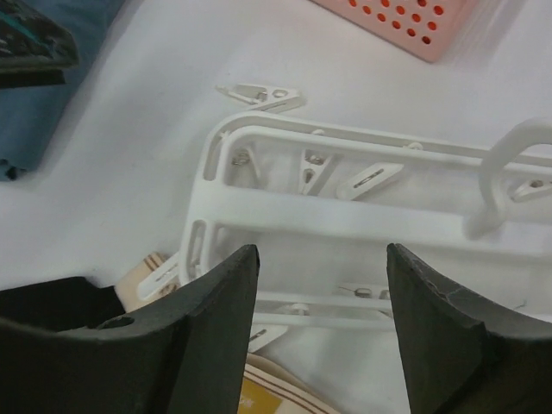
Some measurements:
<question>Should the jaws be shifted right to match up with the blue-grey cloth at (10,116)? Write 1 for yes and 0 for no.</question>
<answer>0</answer>
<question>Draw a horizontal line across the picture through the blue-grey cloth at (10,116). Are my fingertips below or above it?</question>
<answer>below</answer>
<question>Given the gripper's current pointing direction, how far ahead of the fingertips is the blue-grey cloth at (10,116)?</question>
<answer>5 inches</answer>
